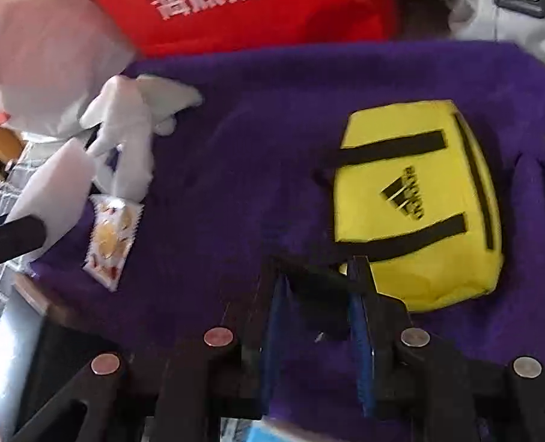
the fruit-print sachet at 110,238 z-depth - 255 mm.
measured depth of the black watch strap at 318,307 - 113 mm.
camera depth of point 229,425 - 182 mm.
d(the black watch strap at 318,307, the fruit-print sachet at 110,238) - 196 mm.
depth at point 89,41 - 291 mm.
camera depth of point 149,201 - 266 mm.
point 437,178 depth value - 156 mm.
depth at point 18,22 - 239 mm.
